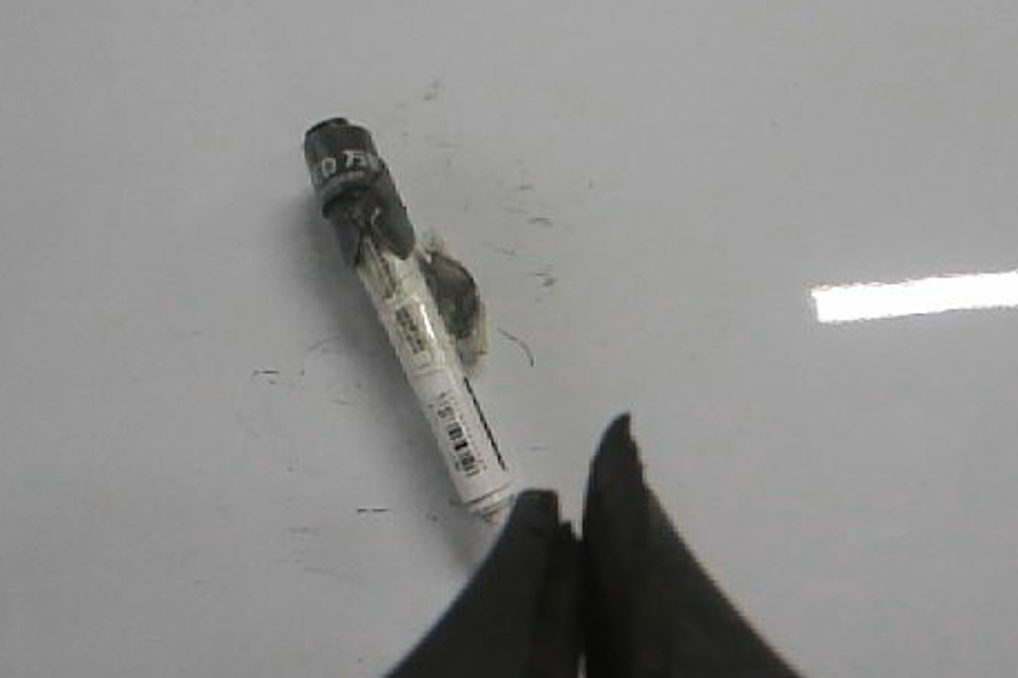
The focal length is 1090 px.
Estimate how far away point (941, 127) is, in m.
0.33
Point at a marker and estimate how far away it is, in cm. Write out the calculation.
Location: (354, 187)
Edge pixels: (324, 121), (497, 509)
Apparent size = sqrt((497 - 324)^2 + (509 - 121)^2) = 425 px
Physical size ≈ 11.6 cm
Distance = focal length * physical size / apparent size = 1090 * 11.6 / 425 = 29.8 cm
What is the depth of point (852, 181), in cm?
32.5
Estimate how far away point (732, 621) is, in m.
0.09
